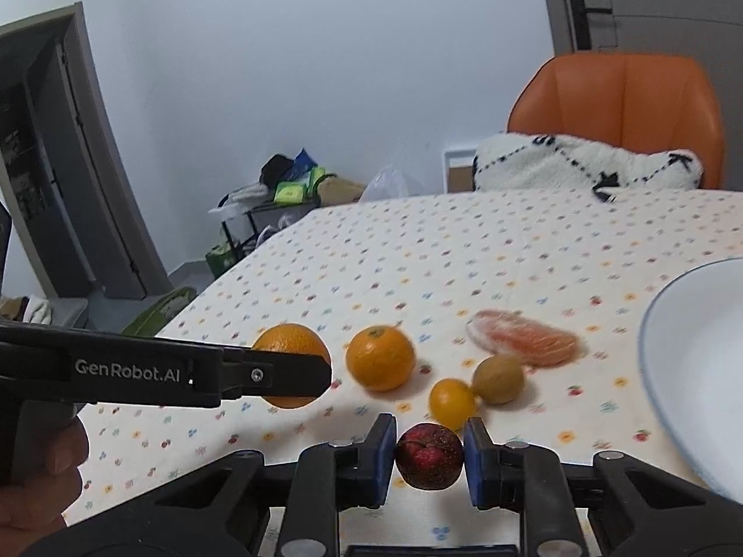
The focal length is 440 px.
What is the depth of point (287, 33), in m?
1.549
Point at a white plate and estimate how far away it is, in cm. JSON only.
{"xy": [730, 336], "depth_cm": 20.9}
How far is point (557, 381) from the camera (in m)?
0.230
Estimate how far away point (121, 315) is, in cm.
239.5
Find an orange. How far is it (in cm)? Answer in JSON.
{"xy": [379, 355], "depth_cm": 23.4}
